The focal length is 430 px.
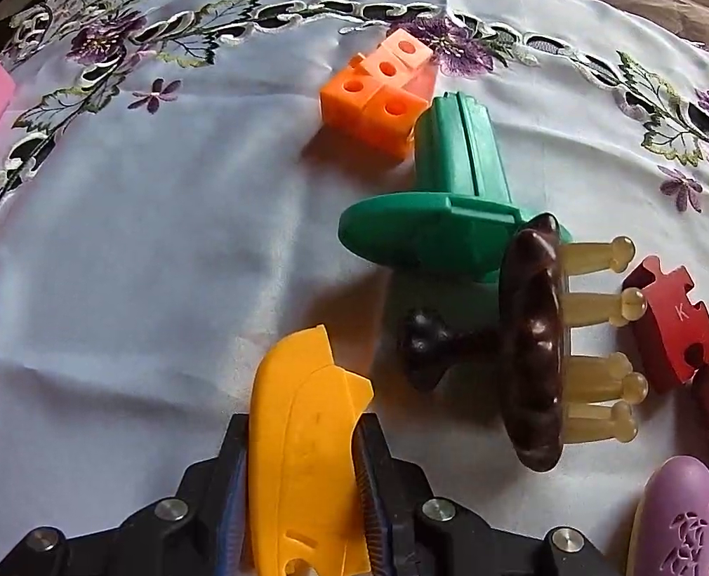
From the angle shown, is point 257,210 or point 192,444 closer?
point 192,444

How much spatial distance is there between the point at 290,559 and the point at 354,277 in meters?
0.088

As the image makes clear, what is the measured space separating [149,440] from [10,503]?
0.065 metres

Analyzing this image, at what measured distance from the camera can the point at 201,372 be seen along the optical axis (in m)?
0.126

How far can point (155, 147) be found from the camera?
0.556 feet

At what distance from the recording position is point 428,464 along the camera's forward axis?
0.374 feet

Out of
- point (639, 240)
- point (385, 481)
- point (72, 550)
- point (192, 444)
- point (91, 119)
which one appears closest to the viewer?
point (72, 550)

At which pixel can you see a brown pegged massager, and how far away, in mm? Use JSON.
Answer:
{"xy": [538, 351], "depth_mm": 77}

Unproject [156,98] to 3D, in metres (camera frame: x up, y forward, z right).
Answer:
(0.096, 0.183, -0.095)

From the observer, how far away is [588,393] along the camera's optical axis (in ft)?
0.270

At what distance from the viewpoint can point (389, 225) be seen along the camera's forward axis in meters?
0.120

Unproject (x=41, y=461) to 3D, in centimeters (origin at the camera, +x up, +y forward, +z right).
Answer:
(-5.8, 10.9, -10.5)

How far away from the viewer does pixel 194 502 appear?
0.075 metres

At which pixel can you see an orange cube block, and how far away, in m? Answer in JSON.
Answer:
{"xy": [376, 95], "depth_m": 0.155}

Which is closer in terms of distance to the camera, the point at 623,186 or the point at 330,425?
the point at 330,425

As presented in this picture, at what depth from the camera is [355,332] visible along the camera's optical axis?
133mm

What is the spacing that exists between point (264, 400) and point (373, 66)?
13.7cm

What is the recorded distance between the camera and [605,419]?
86mm

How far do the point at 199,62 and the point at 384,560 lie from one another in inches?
9.09
